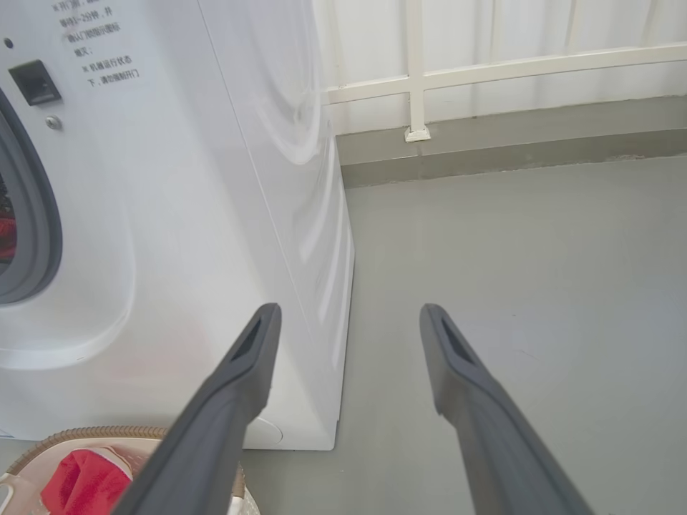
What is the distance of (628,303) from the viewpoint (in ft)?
1.712

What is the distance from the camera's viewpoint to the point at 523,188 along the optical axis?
31.01 inches

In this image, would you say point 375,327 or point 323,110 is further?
point 375,327

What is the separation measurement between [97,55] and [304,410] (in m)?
0.321

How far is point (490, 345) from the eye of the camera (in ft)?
1.673

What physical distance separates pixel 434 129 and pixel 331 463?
84.0cm

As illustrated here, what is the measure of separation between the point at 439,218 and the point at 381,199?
0.155 metres

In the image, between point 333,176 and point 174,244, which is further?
point 333,176

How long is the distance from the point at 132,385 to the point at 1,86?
0.902ft

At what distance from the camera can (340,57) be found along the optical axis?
0.826 metres

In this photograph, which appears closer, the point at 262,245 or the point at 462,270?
the point at 262,245

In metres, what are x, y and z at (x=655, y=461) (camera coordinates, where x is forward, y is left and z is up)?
(0.364, -0.335, -0.220)

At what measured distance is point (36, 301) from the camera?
30.3cm

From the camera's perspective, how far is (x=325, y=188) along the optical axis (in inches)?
18.07

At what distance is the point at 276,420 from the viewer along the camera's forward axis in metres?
0.366

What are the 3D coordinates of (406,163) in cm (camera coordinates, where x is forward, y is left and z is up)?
(86.2, -15.3, 23.1)

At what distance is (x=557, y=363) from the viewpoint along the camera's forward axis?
471mm
